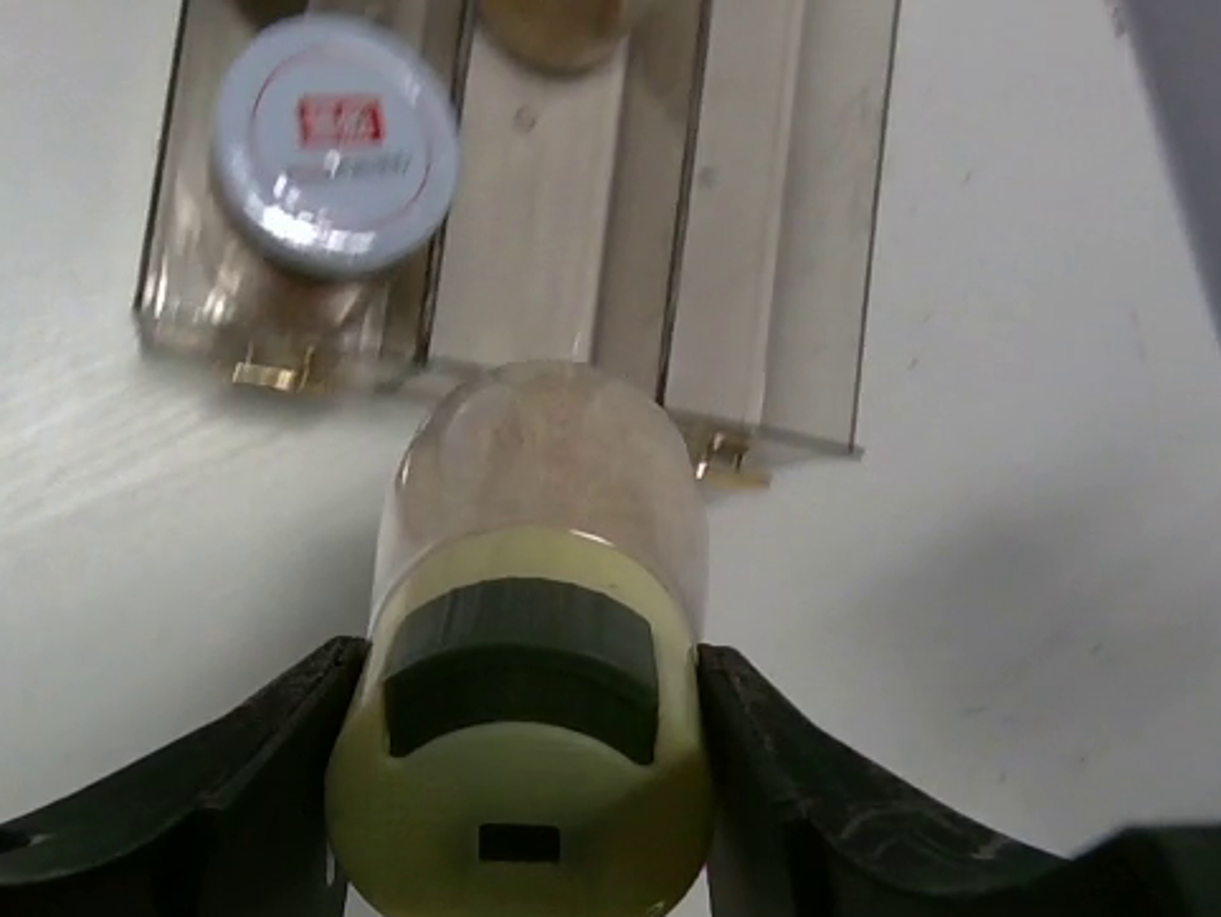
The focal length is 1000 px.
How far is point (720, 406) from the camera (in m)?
0.40
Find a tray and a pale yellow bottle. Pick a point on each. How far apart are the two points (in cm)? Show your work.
Tray: at (642, 229), depth ≈ 38.8 cm
Pale yellow bottle: at (518, 771), depth ≈ 11.2 cm
Offset in the image plane ≈ 15.5 cm
Depth offset = 38.8 − 11.2 = 27.6 cm
Total distance = √(offset in the image plane² + depth offset²) = √(15.5² + 27.6²) = 31.7 cm
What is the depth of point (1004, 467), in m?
0.46
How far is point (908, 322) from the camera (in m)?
0.44
